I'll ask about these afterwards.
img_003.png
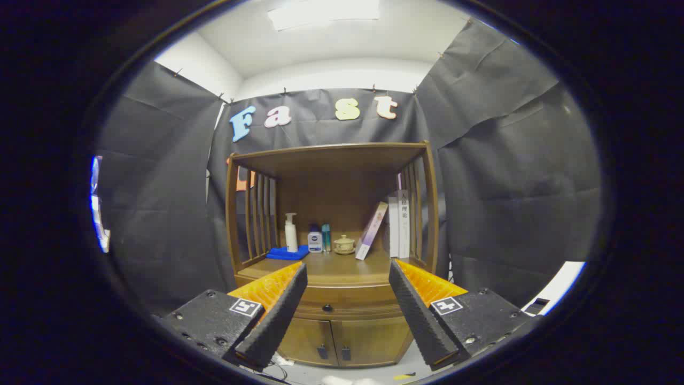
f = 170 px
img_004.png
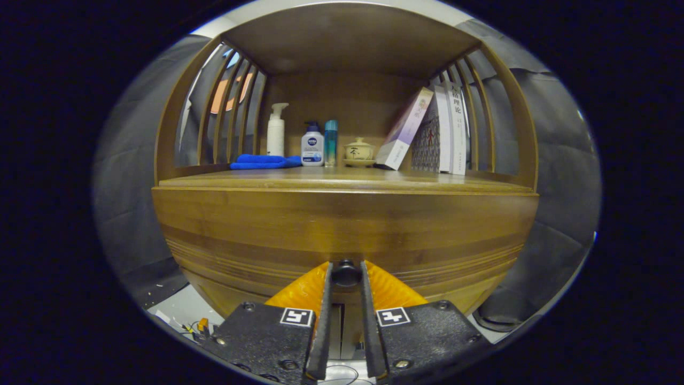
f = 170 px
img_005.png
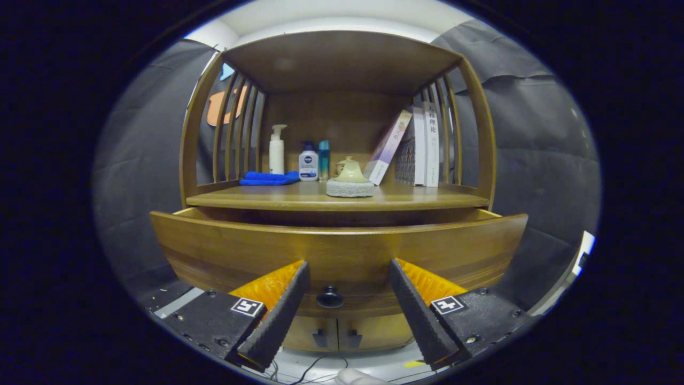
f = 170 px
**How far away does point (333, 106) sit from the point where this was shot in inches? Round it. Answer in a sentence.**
As far as I can tell, point (333, 106) is 20 inches from the camera.

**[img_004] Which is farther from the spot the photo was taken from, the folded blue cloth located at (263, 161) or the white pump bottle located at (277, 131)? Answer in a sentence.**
Comparing how far the folded blue cloth located at (263, 161) and the white pump bottle located at (277, 131) are from the camera, the farther is the white pump bottle.

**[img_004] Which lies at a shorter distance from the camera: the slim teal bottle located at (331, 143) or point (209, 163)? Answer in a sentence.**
Between the slim teal bottle located at (331, 143) and point (209, 163), the lens is nearest to point (209, 163).

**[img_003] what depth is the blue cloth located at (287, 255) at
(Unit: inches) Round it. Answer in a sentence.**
Seen from the camera, the blue cloth located at (287, 255) lies at a depth of 22 inches.

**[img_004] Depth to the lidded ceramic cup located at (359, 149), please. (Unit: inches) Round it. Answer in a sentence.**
The camera sees the lidded ceramic cup located at (359, 149) at a depth of 15 inches.

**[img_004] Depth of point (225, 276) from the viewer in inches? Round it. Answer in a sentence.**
Seen from the camera, point (225, 276) lies at a depth of 6 inches.

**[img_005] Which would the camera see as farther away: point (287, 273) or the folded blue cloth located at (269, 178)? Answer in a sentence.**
Between point (287, 273) and the folded blue cloth located at (269, 178), the object deeper in the scene is the folded blue cloth located at (269, 178).

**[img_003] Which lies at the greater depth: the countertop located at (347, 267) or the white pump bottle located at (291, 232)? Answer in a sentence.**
Of the countertop located at (347, 267) and the white pump bottle located at (291, 232), the camera is farther from the white pump bottle.

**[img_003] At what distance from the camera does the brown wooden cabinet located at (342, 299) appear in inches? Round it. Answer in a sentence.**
The range from the camera to the brown wooden cabinet located at (342, 299) is 14 inches.

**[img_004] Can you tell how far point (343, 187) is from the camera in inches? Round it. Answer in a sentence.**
The distance between the camera and point (343, 187) comes out to 5 inches.

